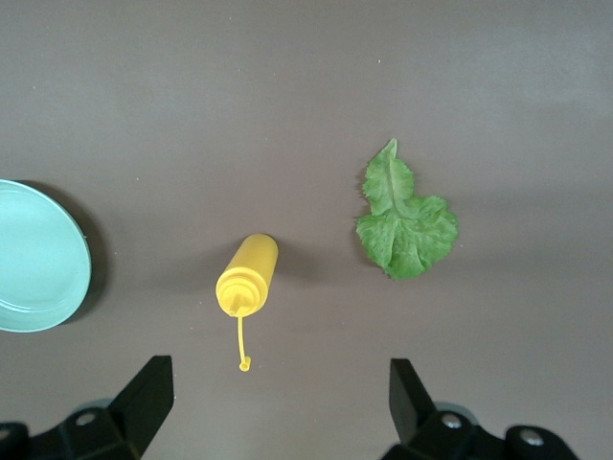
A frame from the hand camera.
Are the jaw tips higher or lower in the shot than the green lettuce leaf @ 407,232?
lower
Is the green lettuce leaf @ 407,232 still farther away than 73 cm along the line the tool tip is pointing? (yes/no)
no
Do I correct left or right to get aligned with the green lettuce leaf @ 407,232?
right
